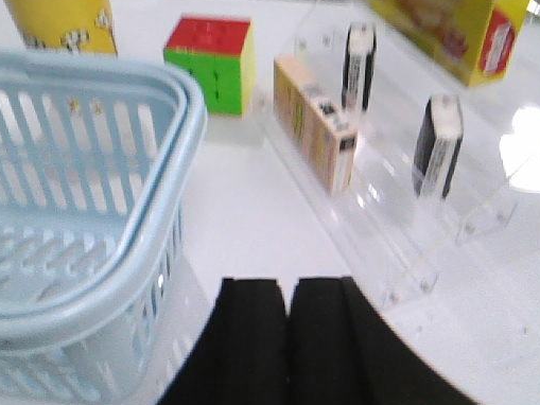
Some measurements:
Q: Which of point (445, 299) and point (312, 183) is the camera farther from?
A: Point (312, 183)
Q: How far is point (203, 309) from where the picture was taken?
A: 45.4 centimetres
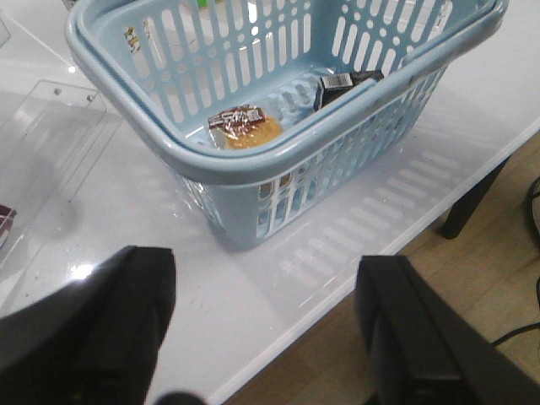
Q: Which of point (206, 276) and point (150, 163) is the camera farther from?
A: Point (150, 163)
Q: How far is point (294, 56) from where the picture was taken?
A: 52.3 centimetres
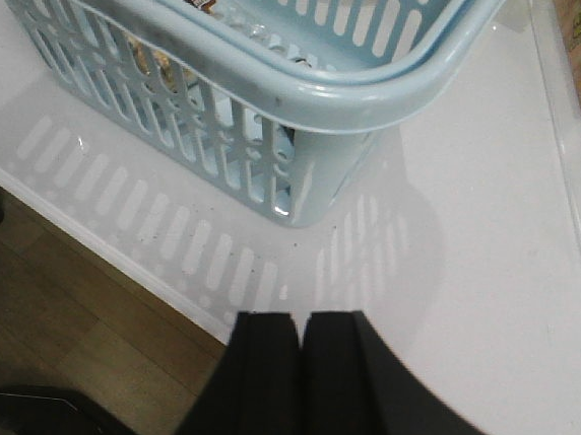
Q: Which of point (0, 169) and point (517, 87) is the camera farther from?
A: Point (517, 87)
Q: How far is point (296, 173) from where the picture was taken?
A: 28.2 centimetres
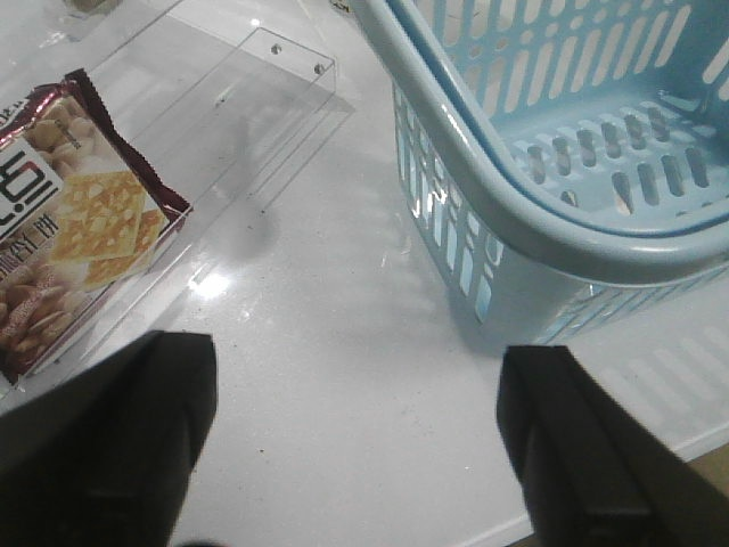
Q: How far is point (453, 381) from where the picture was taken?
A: 34.7 centimetres
